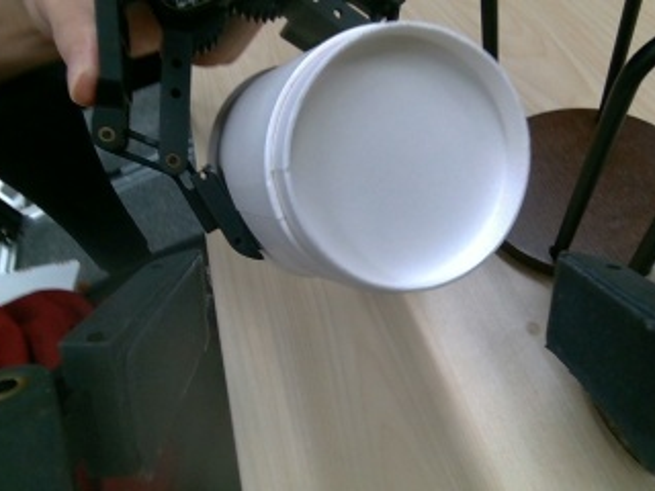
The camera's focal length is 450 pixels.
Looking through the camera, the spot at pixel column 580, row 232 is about 21 cm away.
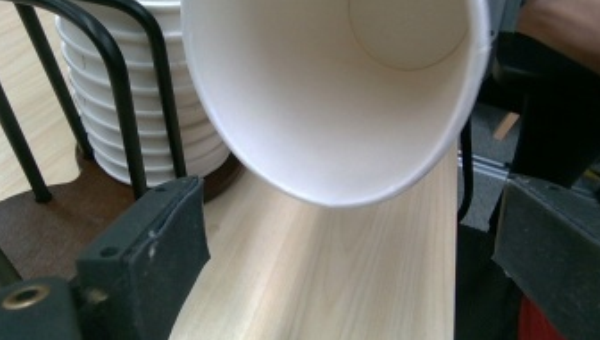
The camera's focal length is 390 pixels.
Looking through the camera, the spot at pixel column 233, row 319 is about 20 cm away.
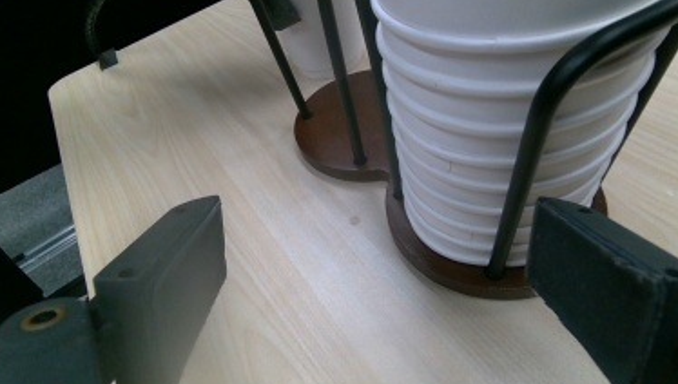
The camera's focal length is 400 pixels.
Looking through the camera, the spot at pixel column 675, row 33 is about 12 cm away.
